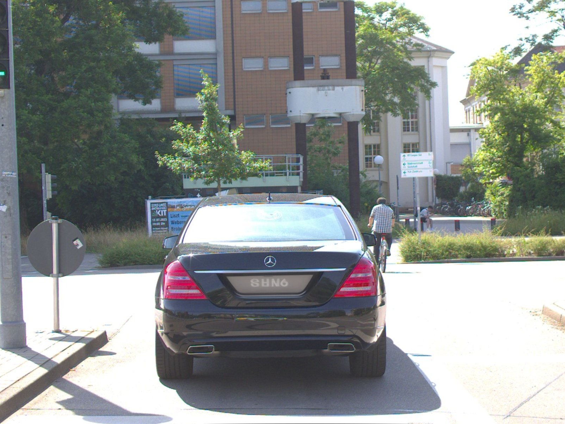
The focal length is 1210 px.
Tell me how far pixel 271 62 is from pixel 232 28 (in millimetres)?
3783

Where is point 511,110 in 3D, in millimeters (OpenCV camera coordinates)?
(13868, -6134, 73186)

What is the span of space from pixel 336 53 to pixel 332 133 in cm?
1390

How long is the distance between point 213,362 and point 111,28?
184 ft

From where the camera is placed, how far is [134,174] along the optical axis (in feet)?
171

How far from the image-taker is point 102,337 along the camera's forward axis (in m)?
12.1

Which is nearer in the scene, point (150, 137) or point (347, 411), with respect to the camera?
point (347, 411)

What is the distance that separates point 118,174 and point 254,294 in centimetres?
4276

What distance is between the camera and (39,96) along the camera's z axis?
5008 centimetres

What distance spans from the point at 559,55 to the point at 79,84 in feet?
103

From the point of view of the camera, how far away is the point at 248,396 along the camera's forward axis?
919 cm

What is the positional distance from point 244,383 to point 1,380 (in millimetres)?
1901

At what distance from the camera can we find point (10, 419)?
810cm

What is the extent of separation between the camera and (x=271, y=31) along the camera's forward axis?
251 ft

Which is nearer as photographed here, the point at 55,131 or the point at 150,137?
the point at 55,131

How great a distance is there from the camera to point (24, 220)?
54410mm

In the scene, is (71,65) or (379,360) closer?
(379,360)

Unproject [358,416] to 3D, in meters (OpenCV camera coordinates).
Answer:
(0.53, 1.40, 8.33)

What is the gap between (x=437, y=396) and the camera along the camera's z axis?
9.18 meters

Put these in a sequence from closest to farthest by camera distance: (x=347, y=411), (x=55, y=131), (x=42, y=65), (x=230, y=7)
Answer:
(x=347, y=411)
(x=55, y=131)
(x=42, y=65)
(x=230, y=7)

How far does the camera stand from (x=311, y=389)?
935 cm

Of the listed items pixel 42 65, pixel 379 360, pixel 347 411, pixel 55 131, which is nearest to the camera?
pixel 347 411

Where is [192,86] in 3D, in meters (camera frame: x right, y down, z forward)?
(-5.67, -7.94, 76.84)
